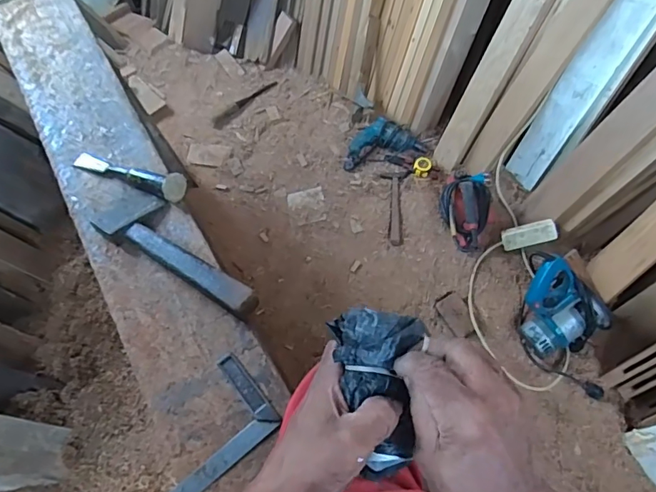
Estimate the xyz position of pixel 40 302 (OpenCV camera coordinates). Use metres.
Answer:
(-0.749, 0.150, 1.378)

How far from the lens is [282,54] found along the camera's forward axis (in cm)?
194.1

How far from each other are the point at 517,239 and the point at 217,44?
4.572ft

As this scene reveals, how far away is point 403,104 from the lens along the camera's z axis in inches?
66.57

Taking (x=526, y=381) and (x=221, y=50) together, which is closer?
(x=526, y=381)

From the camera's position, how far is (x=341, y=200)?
5.372 ft

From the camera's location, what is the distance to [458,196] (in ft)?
4.820

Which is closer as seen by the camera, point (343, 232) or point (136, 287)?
point (136, 287)

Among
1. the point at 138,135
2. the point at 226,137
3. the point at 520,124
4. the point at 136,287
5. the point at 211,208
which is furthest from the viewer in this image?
the point at 226,137

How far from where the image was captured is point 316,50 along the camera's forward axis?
188.0 cm

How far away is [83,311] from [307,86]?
1.137 meters

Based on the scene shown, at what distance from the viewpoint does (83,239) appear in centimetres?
89.3

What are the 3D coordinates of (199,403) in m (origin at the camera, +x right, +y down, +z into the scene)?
(-0.179, 0.223, 0.715)

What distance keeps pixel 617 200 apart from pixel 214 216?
4.021 ft

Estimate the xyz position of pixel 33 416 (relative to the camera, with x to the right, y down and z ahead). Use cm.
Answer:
(-62.2, 36.4, 111.6)

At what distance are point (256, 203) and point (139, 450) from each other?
0.853m

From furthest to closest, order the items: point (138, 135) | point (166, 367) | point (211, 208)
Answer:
point (211, 208), point (138, 135), point (166, 367)

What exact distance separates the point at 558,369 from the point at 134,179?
111.6 centimetres

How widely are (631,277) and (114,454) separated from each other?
1.342 m

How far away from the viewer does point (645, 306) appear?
4.068 feet

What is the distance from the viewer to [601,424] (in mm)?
1181

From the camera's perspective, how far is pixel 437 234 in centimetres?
149.9
